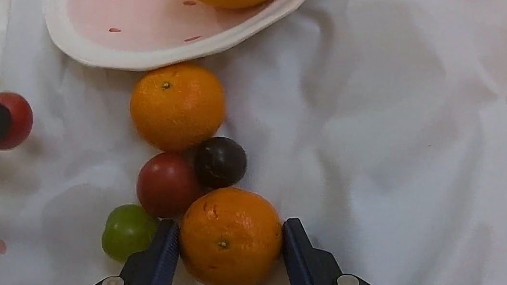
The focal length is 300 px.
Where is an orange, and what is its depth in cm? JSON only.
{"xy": [176, 106], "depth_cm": 12.3}
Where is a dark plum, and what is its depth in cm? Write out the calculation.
Position in the image: (220, 162)
Opposite edges: (194, 169), (246, 154)
Apparent size = sqrt((246 - 194)**2 + (169 - 154)**2) = 54 px
True size ~ 2.4 cm
Depth = focal length * true size / apparent size = 300 * 2.4 / 54 = 13.3 cm
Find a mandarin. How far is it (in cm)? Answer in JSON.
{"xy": [231, 239], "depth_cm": 10.4}
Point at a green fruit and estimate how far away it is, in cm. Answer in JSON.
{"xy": [127, 232], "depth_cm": 12.6}
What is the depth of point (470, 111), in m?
0.106
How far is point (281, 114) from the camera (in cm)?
14.0
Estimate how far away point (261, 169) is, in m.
0.136
